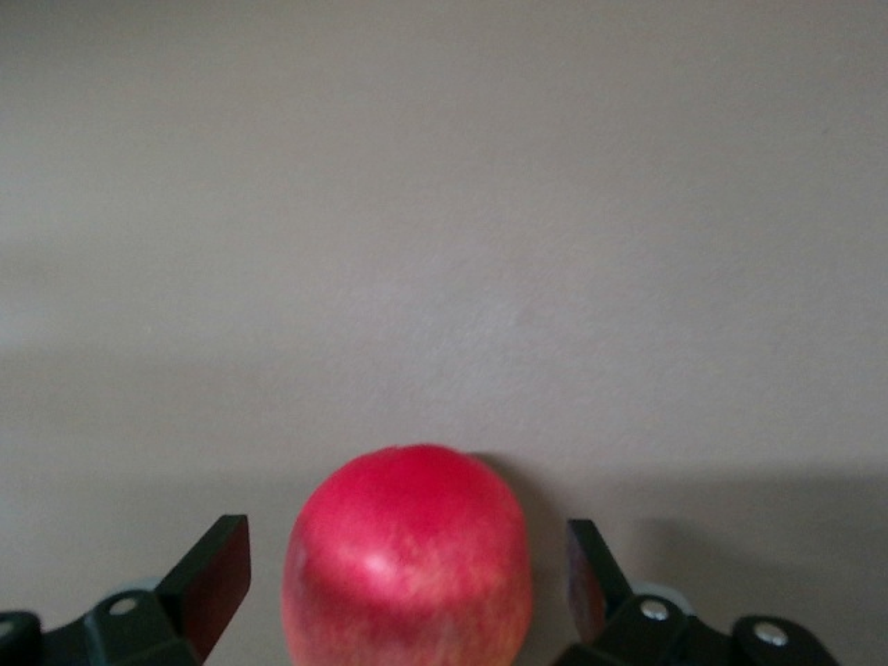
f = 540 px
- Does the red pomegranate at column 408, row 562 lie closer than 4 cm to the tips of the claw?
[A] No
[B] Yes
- B
